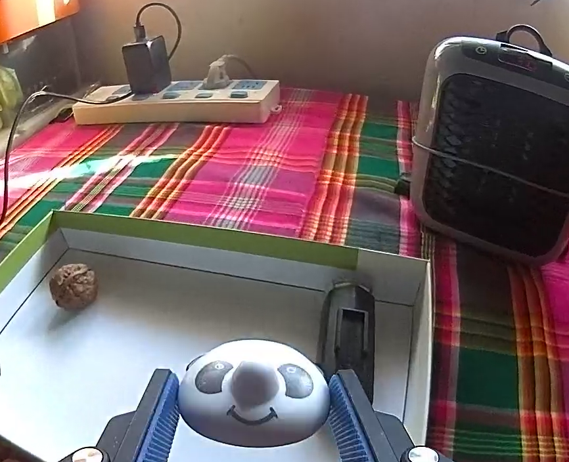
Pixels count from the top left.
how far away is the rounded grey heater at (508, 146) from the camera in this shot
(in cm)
20.2cm
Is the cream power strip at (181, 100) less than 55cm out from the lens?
yes
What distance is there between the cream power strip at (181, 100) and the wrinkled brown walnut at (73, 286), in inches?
10.8in
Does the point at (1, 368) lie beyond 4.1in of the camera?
yes
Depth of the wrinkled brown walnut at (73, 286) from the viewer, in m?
0.206m
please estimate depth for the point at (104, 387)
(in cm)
17.7cm
